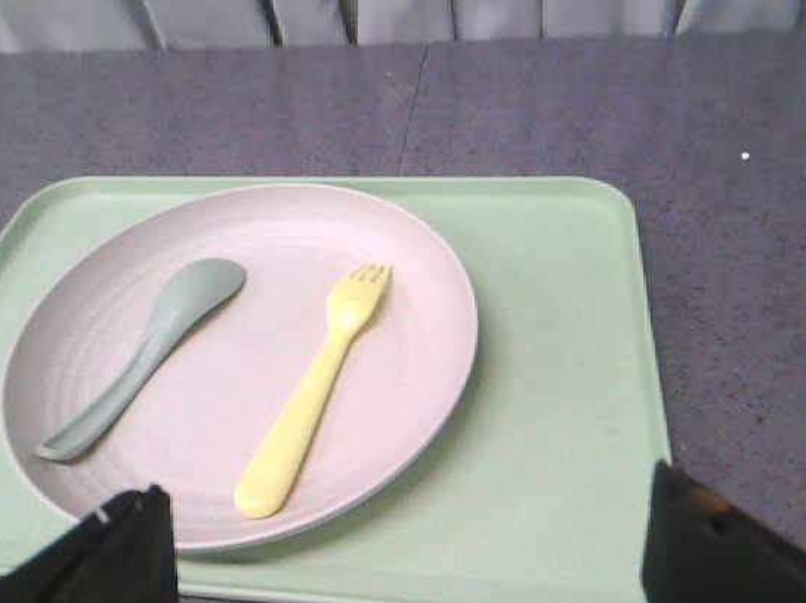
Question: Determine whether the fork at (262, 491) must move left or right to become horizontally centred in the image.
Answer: right

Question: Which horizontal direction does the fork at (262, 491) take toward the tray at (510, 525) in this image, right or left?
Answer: right

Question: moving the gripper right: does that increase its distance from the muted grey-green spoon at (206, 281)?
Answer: Yes

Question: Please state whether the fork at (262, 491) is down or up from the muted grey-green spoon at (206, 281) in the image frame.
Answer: down

